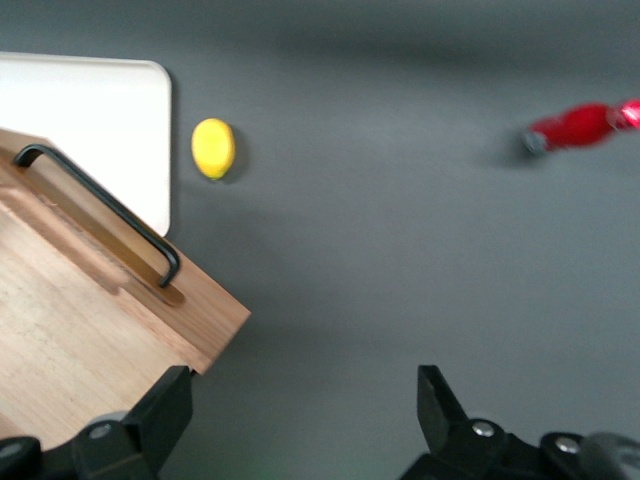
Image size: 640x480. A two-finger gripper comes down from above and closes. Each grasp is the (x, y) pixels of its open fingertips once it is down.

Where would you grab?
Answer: [[189, 154], [246, 142]]

